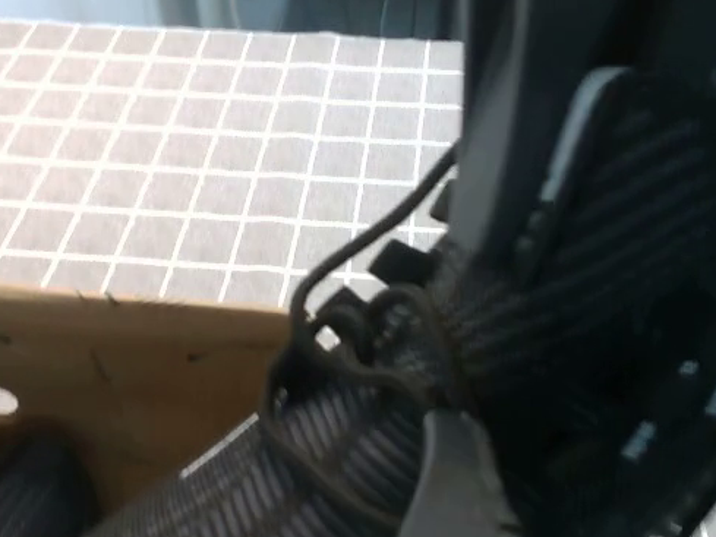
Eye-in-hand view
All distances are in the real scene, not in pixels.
Operator: distance from pixel [3, 344] to pixel [365, 116]?
Robot: 14.5 inches
Operator: Give the 3D distance separating pixel [153, 60] and pixel [340, 223].
Robot: 10.3 inches
Operator: depth of pixel [153, 60]
Robot: 29.7 inches
Operator: What is the distance between the camera and pixel [365, 116]?
Robot: 27.3 inches
Operator: If I'm looking through this camera, how far away is pixel [97, 236]?
Robot: 23.7 inches
